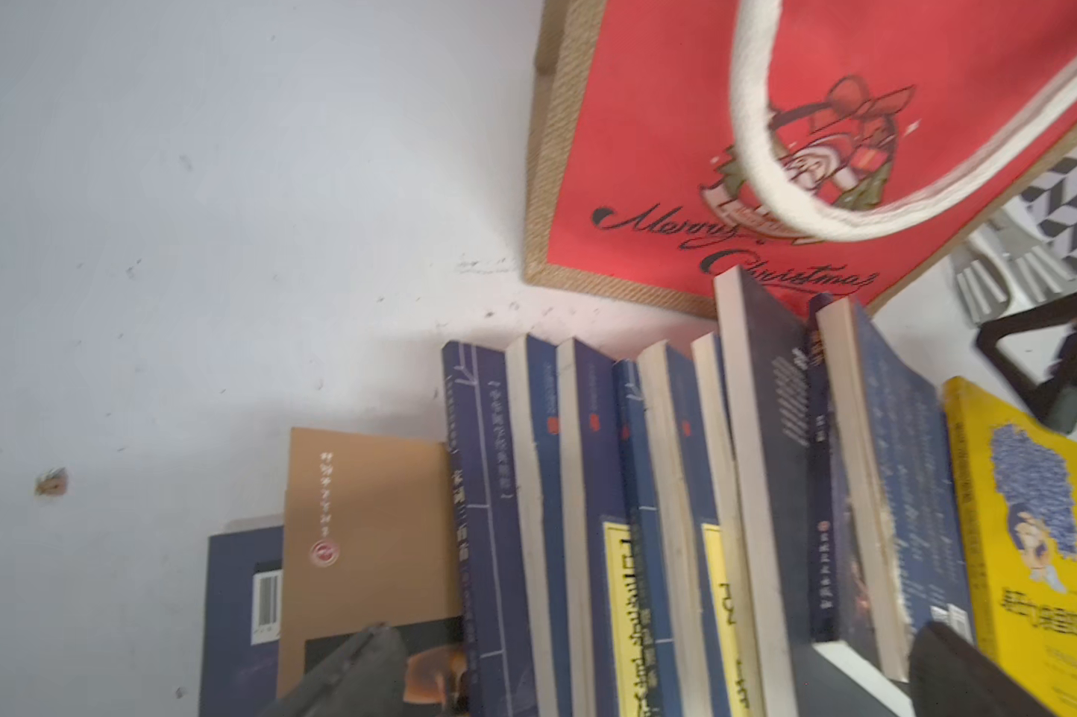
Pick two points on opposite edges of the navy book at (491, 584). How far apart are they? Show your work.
Physical span ≈ 2.4 cm
Edge pixels: (462, 587), (524, 581)
Span in pixels = √((524 - 462)² + (587 - 581)²) = 62 px
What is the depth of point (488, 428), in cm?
21.6
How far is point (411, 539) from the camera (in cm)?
19.4
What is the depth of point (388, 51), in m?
0.37
